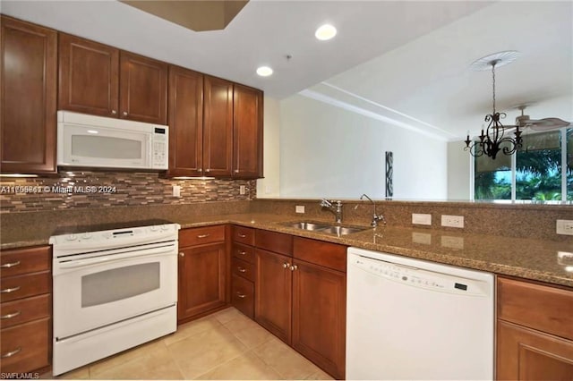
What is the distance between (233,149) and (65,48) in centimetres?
150

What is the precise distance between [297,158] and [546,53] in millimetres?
2961

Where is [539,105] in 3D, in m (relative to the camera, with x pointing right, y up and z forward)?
(4.67, 1.56, 4.57)

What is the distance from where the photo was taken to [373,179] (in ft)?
16.0

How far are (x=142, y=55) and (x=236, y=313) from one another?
2.46 meters

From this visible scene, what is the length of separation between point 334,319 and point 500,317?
32.6 inches

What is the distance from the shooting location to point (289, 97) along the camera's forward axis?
349 centimetres

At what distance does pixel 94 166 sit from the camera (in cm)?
187

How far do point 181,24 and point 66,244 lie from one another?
5.40 ft

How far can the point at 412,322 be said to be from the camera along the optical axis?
1.13 m

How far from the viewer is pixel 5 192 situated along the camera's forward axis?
1.80 m

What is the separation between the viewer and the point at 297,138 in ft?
11.8

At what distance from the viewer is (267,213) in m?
2.94

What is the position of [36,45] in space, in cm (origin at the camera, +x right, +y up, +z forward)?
(-173, 100, 171)

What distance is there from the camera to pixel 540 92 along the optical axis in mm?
3920

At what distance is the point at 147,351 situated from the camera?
1.81 m

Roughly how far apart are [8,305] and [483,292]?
2.43 metres

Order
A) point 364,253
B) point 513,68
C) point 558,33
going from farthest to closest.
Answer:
point 513,68
point 558,33
point 364,253

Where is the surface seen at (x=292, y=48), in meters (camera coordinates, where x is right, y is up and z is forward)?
(0.05, 1.16, 2.03)

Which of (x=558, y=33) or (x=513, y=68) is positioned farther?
(x=513, y=68)

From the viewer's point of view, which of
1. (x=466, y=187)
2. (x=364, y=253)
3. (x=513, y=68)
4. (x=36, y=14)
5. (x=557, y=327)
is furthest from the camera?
(x=466, y=187)

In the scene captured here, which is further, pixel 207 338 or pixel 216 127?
pixel 216 127

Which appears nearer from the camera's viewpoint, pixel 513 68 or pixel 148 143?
pixel 148 143
